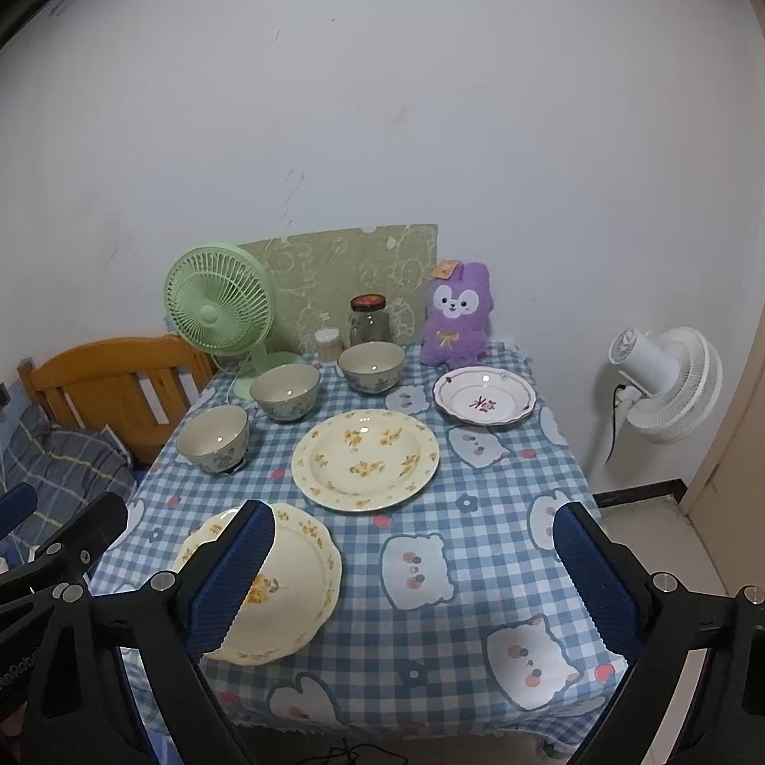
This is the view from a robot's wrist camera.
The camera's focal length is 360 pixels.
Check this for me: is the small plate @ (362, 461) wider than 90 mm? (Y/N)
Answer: Y
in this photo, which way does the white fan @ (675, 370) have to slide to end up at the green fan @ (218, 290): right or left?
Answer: left
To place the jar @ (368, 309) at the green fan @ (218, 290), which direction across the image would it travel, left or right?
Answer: left
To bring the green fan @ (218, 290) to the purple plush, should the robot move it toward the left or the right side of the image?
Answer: right
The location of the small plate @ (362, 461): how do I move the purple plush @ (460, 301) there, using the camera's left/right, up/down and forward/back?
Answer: 166 mm to the left, 281 mm down, 155 mm back
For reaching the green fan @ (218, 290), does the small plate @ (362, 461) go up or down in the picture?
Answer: up
